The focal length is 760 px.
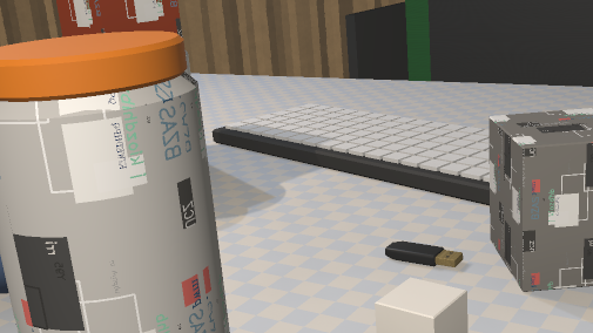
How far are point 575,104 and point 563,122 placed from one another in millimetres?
406

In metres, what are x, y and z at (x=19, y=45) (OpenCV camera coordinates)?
(-0.112, -0.049, 0.317)

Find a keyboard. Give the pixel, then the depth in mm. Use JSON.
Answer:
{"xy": [372, 147], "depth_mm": 624}

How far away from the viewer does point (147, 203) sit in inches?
11.16

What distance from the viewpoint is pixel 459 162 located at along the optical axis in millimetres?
559

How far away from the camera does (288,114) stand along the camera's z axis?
2.529 ft

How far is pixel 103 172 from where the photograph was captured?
274 millimetres

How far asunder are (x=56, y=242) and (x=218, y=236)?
22.7cm

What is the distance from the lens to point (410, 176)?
56.0 cm

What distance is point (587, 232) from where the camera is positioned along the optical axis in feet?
1.232

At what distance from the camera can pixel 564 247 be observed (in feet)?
1.240

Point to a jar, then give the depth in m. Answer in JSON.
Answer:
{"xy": [103, 222], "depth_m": 0.278}

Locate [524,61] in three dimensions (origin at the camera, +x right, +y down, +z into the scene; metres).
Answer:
(0.548, -0.253, 1.804)

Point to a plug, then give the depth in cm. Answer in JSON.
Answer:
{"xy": [423, 253], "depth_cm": 42.7}

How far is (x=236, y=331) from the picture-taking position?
0.375 meters

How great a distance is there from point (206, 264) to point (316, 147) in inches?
13.63
